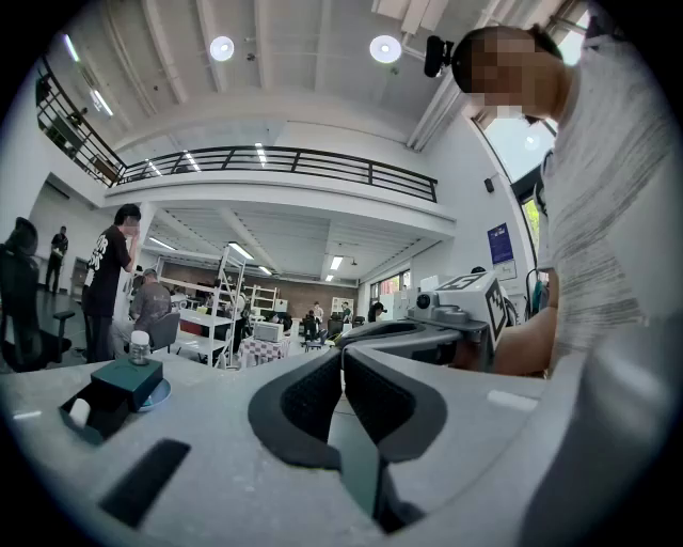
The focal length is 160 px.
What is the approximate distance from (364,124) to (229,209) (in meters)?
3.437

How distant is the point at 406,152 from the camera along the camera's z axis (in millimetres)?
3176

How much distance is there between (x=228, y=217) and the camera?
262.1 cm

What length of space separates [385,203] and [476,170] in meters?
1.721

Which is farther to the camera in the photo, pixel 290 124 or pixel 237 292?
pixel 290 124

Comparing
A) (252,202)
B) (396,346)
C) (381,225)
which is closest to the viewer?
(396,346)

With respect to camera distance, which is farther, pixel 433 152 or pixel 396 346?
pixel 433 152

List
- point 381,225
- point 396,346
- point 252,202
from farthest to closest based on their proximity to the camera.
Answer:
point 381,225
point 252,202
point 396,346

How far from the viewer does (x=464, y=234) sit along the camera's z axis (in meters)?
2.331

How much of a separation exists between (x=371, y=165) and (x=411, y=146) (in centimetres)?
166.8

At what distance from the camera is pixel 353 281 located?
20.722 ft

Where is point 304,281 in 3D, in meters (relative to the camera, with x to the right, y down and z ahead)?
(-1.377, 0.414, 5.834)

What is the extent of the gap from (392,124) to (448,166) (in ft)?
5.275

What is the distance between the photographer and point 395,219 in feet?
7.674

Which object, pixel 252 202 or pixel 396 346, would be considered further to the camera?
pixel 252 202

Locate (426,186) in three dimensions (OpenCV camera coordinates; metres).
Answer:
(1.761, -1.754, 2.916)

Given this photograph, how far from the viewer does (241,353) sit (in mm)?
2106

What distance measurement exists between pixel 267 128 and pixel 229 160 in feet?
8.899

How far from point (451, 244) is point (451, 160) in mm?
1702

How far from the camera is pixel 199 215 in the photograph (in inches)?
111.69

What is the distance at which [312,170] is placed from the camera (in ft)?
8.352

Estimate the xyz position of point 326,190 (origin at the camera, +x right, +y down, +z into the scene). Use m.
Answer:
(-0.229, -1.145, 2.167)

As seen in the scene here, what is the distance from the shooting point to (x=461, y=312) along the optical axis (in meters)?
0.136
